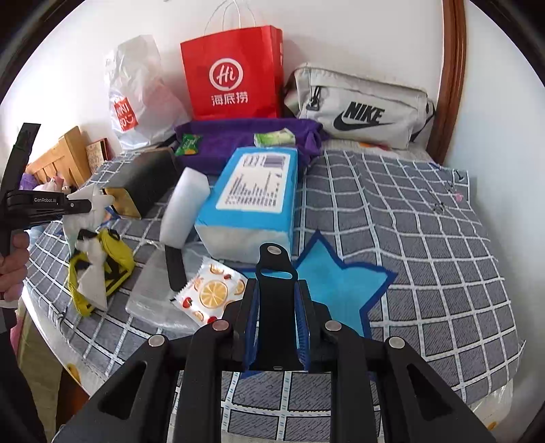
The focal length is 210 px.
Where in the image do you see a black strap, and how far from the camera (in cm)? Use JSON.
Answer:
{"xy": [274, 289], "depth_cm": 11.9}

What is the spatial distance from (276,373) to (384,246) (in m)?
0.170

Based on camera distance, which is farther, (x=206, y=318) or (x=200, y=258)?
(x=200, y=258)

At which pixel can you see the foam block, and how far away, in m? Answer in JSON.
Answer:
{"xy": [183, 212], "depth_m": 0.204}

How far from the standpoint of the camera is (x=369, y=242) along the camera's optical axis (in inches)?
8.54

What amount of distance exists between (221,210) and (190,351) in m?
0.149

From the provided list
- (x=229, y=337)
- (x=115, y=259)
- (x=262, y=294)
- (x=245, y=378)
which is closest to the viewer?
(x=229, y=337)

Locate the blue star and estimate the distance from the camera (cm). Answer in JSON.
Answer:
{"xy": [340, 289], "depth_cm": 18.7}

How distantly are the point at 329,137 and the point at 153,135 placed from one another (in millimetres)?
453

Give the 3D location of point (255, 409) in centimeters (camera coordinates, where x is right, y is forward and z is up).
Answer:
(-1.6, 11.7, -13.6)

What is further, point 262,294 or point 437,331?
point 437,331

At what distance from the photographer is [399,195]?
293 millimetres

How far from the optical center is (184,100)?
0.488 meters

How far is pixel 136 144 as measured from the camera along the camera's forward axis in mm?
463

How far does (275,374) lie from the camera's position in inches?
5.41

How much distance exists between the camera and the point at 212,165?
0.322 m

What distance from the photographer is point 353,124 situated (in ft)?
1.318

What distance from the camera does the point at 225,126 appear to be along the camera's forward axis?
462 mm

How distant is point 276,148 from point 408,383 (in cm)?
28.6

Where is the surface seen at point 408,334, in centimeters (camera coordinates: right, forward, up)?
(12.3, 15.1, -9.5)
